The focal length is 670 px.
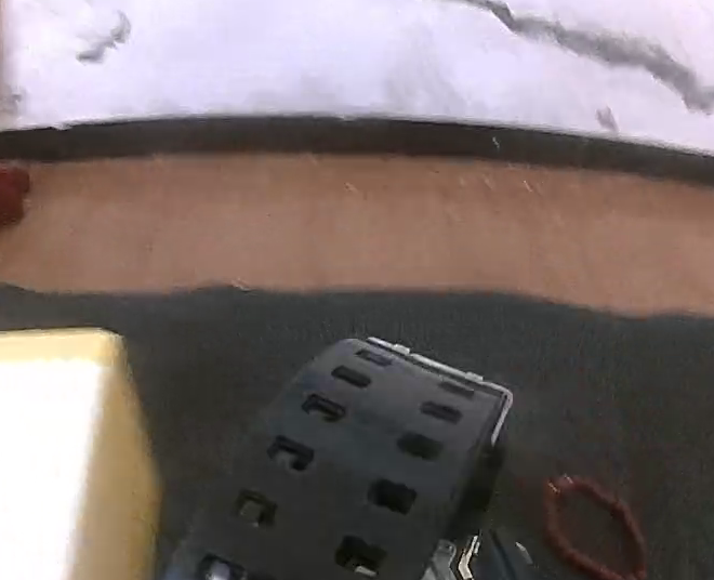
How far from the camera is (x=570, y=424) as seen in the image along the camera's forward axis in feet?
1.244

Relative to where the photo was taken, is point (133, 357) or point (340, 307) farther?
point (340, 307)

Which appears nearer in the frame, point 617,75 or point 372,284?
point 372,284

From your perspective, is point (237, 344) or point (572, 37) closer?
point (237, 344)

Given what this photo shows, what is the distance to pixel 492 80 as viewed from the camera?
1510 millimetres

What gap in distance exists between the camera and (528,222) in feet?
4.692

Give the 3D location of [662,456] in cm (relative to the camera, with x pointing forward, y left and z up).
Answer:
(36.2, -18.6, -9.5)

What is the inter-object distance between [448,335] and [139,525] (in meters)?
0.237

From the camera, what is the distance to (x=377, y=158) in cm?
161.5

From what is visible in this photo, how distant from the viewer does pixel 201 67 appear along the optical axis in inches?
57.64

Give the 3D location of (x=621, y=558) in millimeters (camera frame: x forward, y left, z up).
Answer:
(306, -140, -136)

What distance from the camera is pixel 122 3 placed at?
1.351m

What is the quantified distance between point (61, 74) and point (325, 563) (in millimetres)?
1639

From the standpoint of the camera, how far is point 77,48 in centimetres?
140.2

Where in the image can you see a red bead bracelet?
(596, 531)

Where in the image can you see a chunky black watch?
(336, 548)

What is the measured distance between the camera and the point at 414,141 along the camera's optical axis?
1.592 metres

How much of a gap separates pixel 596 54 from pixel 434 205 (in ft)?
1.853

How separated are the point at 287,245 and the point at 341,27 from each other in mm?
533
